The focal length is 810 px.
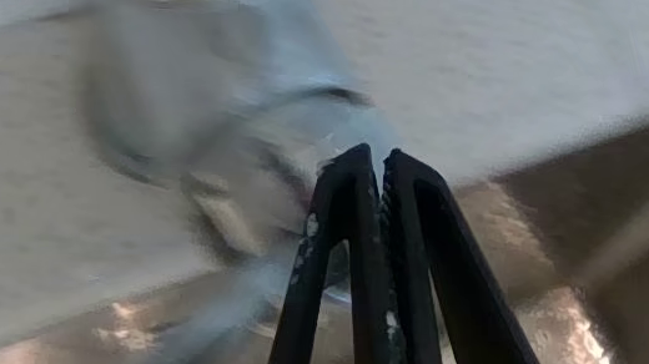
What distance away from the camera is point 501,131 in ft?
1.048

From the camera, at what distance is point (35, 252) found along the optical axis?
0.244m

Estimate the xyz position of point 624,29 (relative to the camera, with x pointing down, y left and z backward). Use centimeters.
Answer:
(-6.7, -13.0, -36.0)

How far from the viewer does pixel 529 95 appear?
33.0 cm

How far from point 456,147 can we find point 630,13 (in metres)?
0.120

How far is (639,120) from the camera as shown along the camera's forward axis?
34.2 cm

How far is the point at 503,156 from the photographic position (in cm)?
31.5

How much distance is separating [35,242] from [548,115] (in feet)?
0.661

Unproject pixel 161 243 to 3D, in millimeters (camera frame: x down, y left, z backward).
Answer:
(20, 53, -258)

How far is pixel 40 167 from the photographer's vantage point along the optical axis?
0.839 ft

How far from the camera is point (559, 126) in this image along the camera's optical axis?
32.8 centimetres

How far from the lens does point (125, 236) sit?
25.5 centimetres

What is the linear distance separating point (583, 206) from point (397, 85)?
0.131 metres

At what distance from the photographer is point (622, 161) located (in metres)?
0.365

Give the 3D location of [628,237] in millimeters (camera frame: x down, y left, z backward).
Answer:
(28, -150, -404)
